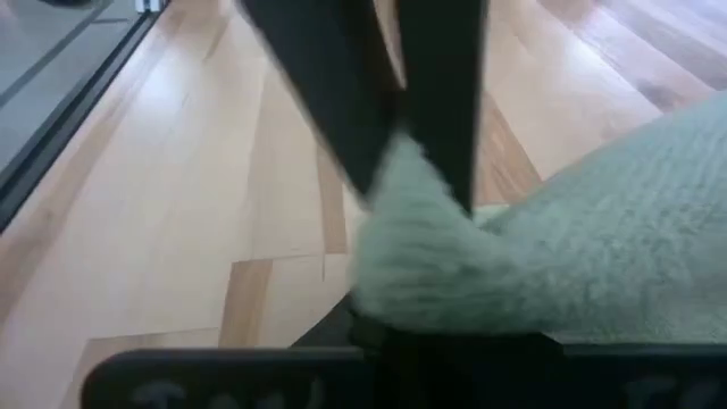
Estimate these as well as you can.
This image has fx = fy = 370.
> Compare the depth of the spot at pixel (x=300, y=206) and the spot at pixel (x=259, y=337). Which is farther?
spot at pixel (x=300, y=206)
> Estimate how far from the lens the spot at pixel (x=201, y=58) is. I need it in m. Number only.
0.253
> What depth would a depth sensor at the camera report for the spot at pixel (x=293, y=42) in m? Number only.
0.046
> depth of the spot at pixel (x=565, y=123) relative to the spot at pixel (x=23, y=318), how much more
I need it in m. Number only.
0.069
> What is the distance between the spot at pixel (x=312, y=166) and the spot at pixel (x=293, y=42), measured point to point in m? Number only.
0.130
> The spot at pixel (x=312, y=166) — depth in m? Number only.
0.175
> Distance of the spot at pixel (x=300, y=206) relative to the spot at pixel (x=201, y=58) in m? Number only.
0.163
